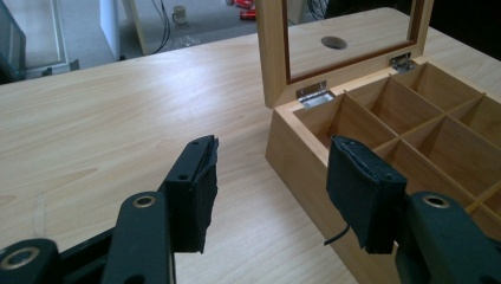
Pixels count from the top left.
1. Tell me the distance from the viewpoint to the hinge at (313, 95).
25.2 centimeters
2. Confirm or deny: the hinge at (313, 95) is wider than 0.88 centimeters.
yes
